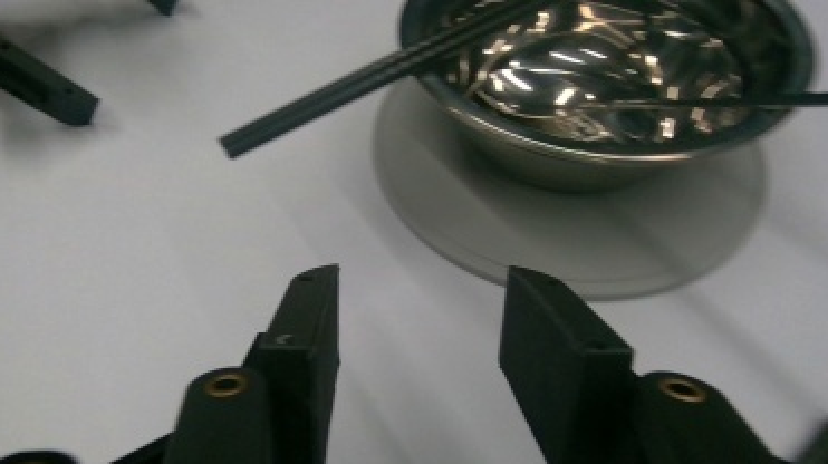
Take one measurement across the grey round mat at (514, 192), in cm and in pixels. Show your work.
True size: about 14.3 cm
Edge pixels: (373, 168), (749, 234)
Size in the image = sqrt((749 - 373)^2 + (234 - 168)^2) = 382 px
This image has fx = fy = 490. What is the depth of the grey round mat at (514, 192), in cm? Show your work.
Distance from the camera = focal length * true size / size in the image = 490 * 14.3 / 382 = 18.3 cm
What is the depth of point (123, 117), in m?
0.24
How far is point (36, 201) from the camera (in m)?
0.21
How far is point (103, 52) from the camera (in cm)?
27.0
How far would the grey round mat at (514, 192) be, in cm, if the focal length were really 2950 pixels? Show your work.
Distance from the camera = focal length * true size / size in the image = 2950 * 14.3 / 382 = 110.4 cm
